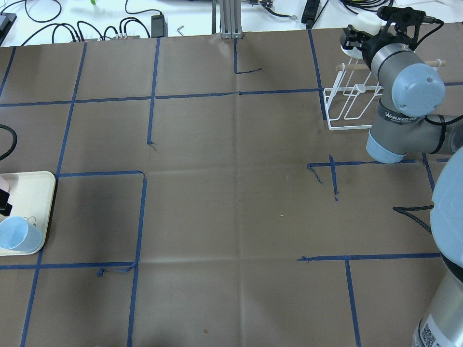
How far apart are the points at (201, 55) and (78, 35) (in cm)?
46.4
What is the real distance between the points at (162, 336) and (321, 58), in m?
0.87
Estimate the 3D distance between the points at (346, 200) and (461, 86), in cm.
49.1
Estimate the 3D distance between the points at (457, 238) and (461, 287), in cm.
6.7
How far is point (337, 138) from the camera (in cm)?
90.5
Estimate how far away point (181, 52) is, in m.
1.06
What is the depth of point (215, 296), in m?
0.76
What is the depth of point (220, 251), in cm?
79.6
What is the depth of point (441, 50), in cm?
100.6
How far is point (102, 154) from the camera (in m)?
0.93
